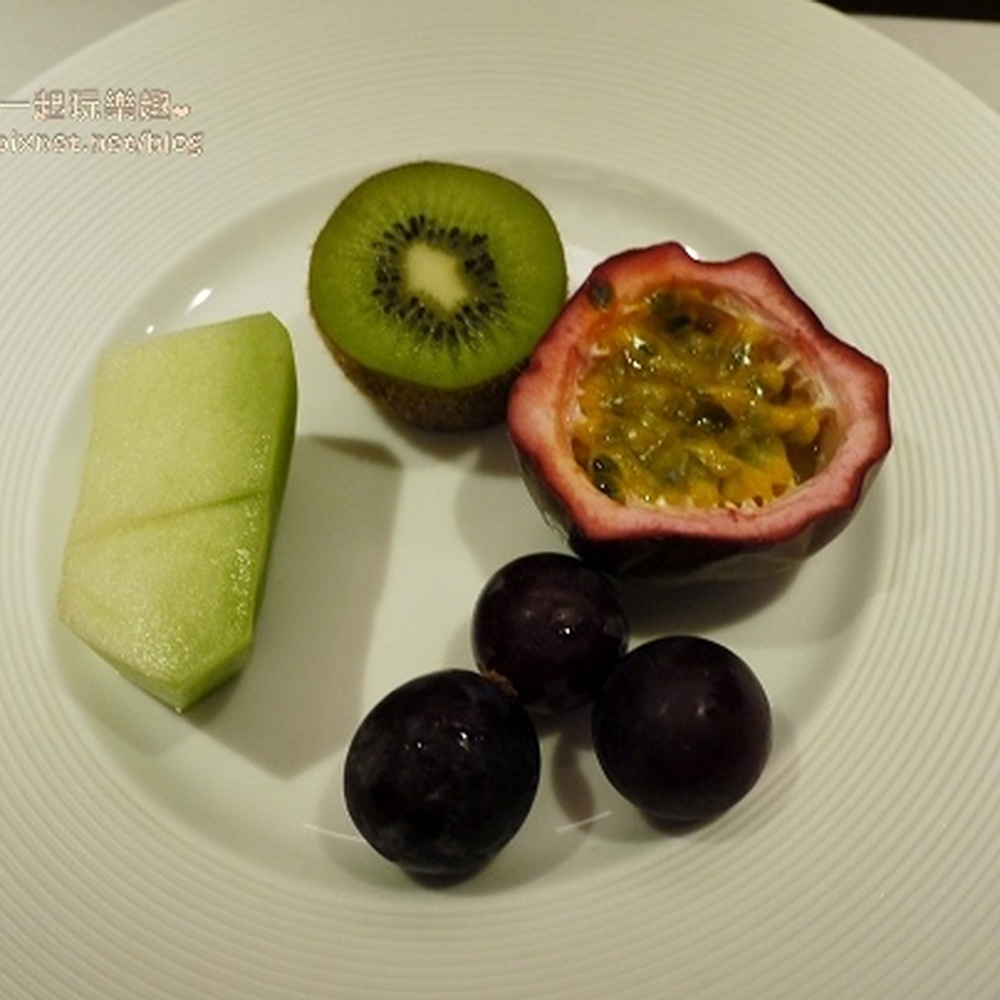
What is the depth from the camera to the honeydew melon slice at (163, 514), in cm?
23.7
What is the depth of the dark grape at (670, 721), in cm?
21.7
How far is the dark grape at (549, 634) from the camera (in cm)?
22.8
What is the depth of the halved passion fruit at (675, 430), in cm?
24.1
